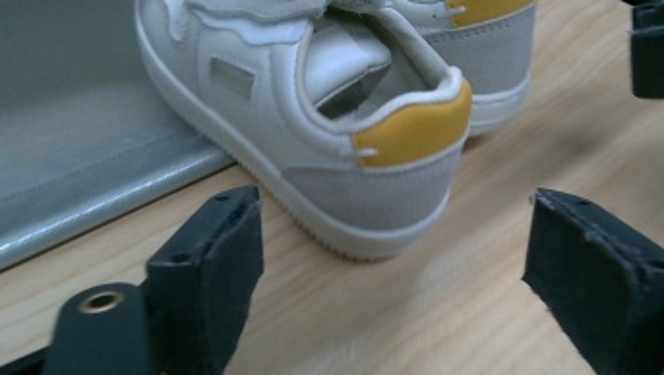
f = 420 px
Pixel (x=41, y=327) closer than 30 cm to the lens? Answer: yes
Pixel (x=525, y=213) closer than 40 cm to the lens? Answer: yes
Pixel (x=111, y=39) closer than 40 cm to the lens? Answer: yes
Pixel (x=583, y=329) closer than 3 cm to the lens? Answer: no
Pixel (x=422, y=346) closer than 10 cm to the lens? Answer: no
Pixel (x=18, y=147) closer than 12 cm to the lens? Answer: no
